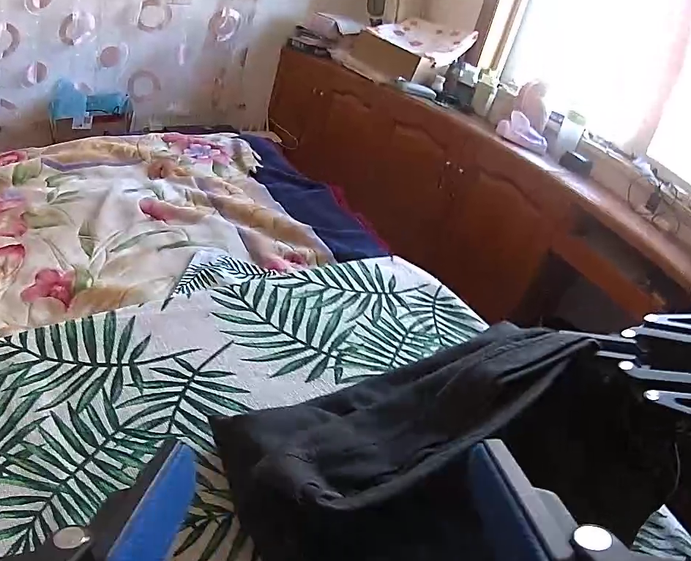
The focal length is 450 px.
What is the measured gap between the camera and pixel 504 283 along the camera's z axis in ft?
4.298

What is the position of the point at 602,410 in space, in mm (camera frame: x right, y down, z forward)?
(134, 63, 199)

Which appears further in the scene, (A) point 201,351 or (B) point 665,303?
(B) point 665,303

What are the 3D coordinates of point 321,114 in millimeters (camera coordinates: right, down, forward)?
(-95, -696, 1804)

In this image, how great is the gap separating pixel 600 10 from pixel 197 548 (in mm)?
1905

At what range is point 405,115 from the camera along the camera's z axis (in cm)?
148.8

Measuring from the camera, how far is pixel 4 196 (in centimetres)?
76.7

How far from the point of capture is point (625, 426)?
18.8 cm

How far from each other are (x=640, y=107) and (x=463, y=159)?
73.0cm

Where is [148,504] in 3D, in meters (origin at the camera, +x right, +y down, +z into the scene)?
(-0.041, 0.045, 0.079)

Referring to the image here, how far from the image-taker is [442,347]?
320mm

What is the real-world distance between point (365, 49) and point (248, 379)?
1.692 metres

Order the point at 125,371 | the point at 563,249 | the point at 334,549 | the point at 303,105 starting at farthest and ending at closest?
1. the point at 303,105
2. the point at 563,249
3. the point at 125,371
4. the point at 334,549

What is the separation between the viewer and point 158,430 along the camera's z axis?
0.203 metres

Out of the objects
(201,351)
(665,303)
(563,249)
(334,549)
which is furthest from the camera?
(563,249)

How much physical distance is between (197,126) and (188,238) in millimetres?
1247

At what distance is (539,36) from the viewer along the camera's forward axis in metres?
1.501

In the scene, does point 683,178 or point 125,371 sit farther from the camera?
point 683,178

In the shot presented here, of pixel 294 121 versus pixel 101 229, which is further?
pixel 294 121

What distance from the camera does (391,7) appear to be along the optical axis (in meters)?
1.756

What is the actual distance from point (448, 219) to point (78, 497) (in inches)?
54.46

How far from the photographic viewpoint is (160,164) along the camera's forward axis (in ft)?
3.356

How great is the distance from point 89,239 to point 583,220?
119.6cm
